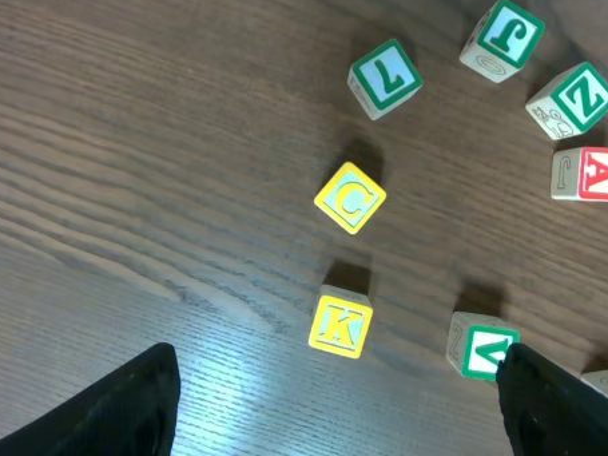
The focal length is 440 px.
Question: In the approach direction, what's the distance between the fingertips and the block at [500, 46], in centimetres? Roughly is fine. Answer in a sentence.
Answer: The along-axis distance from the fingertips to the block at [500, 46] works out to 19 centimeters.

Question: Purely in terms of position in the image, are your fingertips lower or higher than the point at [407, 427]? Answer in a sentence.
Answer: The fingertips are higher in the image.

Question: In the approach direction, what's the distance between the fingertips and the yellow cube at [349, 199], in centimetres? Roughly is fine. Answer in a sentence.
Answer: The along-axis distance from the fingertips to the yellow cube at [349, 199] works out to 15 centimeters.

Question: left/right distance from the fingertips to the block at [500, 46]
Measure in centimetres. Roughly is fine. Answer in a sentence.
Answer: The left/right gap between the gripper fingers and the block at [500, 46] measures 9 centimeters right.

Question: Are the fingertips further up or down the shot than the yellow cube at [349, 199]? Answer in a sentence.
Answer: The fingertips are further down in the shot.

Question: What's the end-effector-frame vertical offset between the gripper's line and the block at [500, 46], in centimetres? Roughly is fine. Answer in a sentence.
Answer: In the eye-in-hand camera, the up/down gap between the gripper's aim and the block at [500, 46] is 5 centimeters up.

